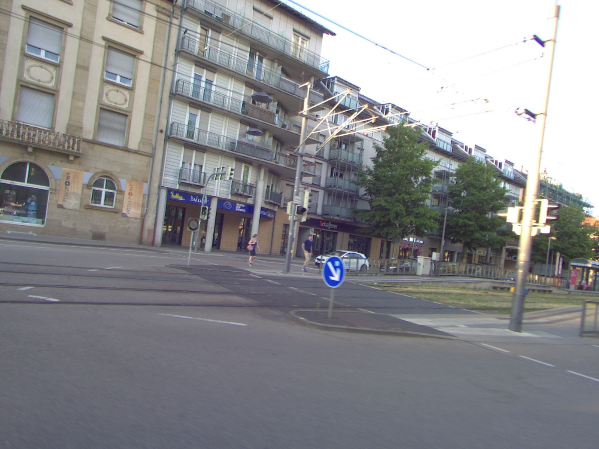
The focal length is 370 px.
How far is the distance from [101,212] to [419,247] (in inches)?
1493

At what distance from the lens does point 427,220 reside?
33.8 m

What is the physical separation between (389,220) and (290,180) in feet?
34.5

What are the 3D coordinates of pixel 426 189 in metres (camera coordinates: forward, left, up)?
(34.18, -11.41, 3.07)

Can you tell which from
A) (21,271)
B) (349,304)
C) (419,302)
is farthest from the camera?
(419,302)

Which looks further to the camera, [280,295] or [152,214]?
[152,214]

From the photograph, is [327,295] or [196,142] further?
[196,142]

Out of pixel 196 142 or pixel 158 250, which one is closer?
pixel 158 250

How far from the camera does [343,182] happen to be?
37.6 metres

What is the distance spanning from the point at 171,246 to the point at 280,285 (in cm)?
1730

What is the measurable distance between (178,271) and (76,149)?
12884 millimetres

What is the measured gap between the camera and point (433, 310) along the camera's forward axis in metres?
11.4

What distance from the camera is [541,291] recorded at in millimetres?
29365

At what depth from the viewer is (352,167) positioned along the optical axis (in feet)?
126

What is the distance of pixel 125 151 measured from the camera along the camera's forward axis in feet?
73.3

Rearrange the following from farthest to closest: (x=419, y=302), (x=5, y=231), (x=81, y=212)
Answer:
(x=81, y=212) → (x=5, y=231) → (x=419, y=302)

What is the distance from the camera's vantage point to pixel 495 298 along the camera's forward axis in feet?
62.7

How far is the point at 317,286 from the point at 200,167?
51.6 feet

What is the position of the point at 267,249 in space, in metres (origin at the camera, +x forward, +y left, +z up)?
(34.00, 2.94, -2.27)

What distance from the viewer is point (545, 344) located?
8.53 meters

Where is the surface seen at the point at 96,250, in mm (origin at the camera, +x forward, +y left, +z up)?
(17961, 10173, -1265)

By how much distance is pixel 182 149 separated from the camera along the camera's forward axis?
977 inches

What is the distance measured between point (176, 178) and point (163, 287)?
679 inches
